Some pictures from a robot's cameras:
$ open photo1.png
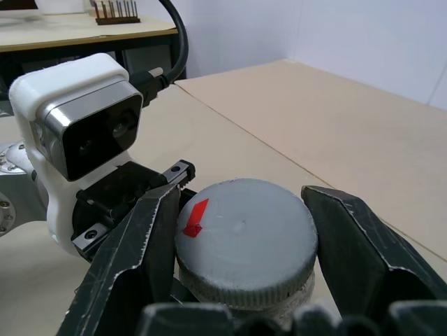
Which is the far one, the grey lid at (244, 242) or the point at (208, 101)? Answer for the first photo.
The point at (208, 101).
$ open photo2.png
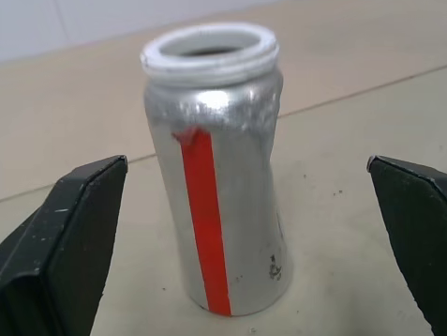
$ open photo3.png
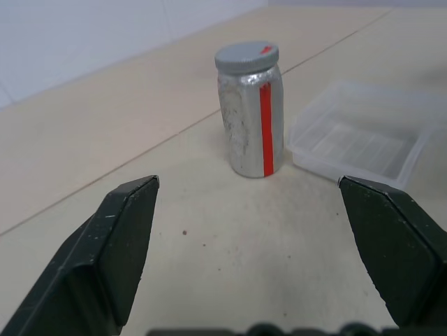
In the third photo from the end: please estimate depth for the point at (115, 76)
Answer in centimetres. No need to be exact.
About 12 centimeters.
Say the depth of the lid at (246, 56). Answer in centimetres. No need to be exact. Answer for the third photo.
About 19 centimeters.
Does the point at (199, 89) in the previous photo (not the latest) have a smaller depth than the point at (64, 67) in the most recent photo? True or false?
True.
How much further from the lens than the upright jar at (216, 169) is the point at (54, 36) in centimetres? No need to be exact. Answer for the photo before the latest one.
About 41 centimeters.
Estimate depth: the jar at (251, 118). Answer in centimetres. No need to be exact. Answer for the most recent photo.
About 21 centimeters.
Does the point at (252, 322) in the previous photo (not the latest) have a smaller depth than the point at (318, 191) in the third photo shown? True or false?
True.
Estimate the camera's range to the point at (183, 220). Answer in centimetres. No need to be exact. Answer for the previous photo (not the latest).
About 13 centimeters.
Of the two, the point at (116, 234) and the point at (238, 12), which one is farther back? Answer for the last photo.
The point at (238, 12).
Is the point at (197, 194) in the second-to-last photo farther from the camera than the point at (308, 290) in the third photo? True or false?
False.
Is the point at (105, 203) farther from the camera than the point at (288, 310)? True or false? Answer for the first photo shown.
True.
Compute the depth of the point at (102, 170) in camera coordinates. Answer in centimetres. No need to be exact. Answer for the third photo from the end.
About 16 centimeters.
